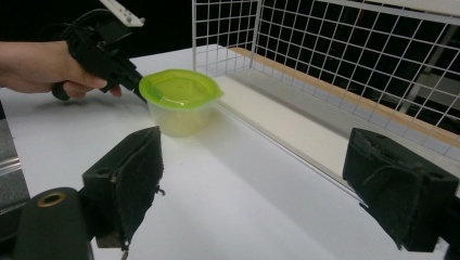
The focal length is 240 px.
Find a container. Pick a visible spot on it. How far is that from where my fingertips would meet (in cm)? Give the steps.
Where the fingertips would meet: at (248, 143), depth ~ 11.2 cm
Container: at (181, 93), depth ~ 36.5 cm
Ahead = object depth - fingertip depth = 36.5 - 11.2 = 25.3 cm
Right of the fingertips ~ -8.3 cm
Down from the fingertips ~ -6.2 cm
Straight-line distance = sqrt(ahead**2 + right**2 + down**2) = sqrt(25.3**2 + (-8.3)**2 + (-6.2)**2) = 27.3 cm
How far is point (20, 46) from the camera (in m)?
0.28
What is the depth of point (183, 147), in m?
0.32
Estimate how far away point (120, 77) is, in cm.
32.3
